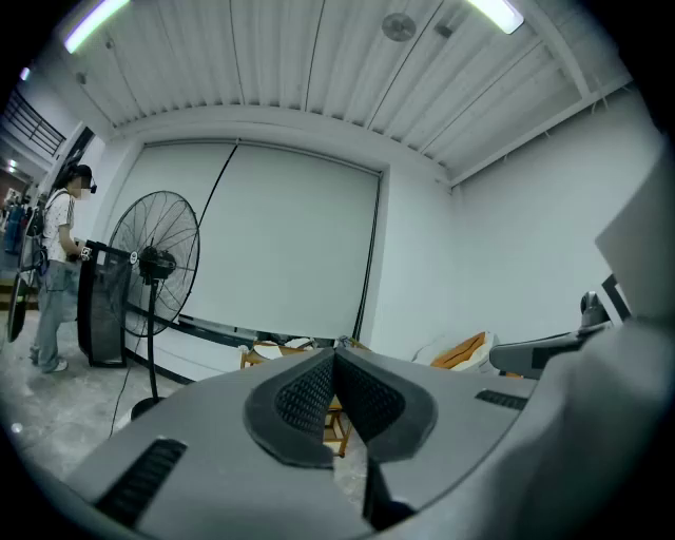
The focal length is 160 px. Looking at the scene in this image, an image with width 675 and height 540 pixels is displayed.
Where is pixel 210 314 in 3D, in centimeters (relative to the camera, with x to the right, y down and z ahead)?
(-108.7, 37.9, 117.2)

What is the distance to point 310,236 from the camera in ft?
4.779

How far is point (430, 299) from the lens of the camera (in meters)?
1.437

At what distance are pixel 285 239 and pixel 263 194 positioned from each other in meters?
0.520

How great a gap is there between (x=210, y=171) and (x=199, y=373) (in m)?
1.955

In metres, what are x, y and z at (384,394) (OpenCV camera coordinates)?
(0.023, 0.057, 0.061)

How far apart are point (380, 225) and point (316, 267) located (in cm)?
75.8

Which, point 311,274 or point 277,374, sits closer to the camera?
point 277,374

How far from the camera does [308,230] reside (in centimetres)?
145.5

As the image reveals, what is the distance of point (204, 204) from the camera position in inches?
48.51

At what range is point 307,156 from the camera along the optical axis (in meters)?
1.507

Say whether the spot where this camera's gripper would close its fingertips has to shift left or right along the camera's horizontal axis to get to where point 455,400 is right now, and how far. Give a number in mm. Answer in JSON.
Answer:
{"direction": "right", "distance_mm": 39}

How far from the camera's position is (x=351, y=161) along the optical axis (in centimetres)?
157.9

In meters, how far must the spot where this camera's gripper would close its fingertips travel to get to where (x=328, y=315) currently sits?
1.396

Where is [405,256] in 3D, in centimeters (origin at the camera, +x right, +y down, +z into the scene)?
(67.3, -14.2, 140.5)

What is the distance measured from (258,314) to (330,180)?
1.506 m

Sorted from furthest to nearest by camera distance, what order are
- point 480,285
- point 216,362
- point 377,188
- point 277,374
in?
point 377,188 > point 480,285 > point 216,362 > point 277,374

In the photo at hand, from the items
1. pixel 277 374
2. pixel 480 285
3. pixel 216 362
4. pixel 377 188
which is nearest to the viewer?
pixel 277 374

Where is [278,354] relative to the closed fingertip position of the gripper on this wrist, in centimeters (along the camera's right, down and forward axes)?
(-31.4, 41.4, 69.7)

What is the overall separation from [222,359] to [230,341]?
9.26 inches

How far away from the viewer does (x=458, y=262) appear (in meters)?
1.563

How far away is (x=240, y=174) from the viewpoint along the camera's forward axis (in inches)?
52.57

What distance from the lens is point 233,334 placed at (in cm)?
142.0

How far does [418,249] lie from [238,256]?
1685mm

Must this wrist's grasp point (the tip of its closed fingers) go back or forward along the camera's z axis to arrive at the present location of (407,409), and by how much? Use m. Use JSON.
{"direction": "back", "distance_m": 0.067}

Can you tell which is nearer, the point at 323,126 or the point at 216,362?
the point at 216,362

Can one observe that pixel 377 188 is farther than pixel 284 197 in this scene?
Yes
